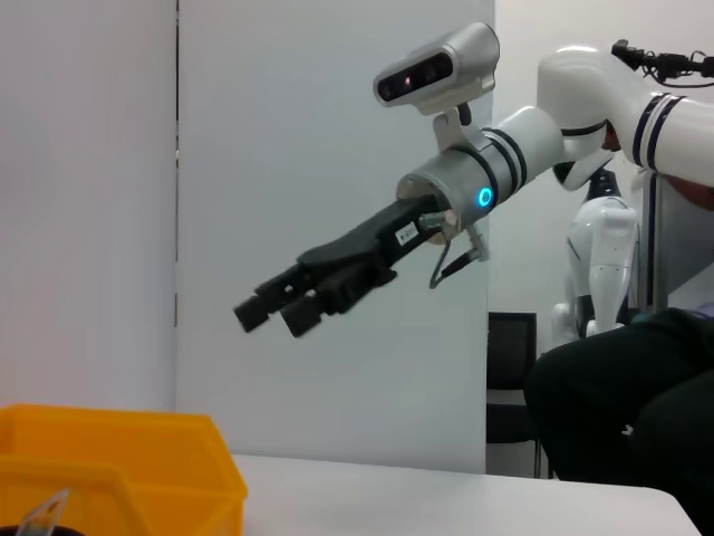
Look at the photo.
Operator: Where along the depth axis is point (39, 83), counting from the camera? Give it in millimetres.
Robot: The camera is 625 mm from point (39, 83).
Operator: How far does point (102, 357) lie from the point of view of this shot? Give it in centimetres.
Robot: 73.3 cm.
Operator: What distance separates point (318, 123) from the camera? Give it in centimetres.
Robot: It's roughly 84.6 cm from the lens.
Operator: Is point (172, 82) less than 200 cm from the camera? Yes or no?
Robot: Yes.
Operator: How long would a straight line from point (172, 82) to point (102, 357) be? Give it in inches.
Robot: Best guess: 14.3 in.
